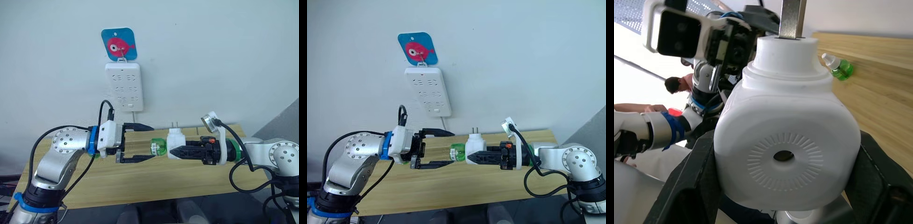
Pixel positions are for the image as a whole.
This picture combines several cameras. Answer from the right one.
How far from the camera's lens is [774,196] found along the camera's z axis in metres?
0.081

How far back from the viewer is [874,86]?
13.99 inches

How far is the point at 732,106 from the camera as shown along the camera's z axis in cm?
6.7

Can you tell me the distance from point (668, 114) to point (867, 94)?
1.272ft

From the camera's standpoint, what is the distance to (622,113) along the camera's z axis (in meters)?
0.288

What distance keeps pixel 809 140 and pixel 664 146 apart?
1.086 ft

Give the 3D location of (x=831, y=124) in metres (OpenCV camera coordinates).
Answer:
(0.024, 0.005, 0.066)

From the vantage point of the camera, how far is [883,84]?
339 millimetres

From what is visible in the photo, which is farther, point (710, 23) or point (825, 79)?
point (710, 23)

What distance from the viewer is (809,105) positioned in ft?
0.211

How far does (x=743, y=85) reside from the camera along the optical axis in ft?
0.250

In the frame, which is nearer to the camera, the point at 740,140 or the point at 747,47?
the point at 740,140

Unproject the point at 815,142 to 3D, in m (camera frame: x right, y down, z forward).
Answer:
(0.019, 0.011, 0.069)

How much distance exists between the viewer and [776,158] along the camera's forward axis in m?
0.077

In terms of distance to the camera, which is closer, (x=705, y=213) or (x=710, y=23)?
(x=705, y=213)

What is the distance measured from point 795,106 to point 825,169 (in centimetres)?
3.0

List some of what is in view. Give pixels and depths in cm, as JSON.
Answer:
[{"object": "spare green bottle", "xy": [838, 68], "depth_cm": 42.4}]

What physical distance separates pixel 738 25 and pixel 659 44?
0.076m
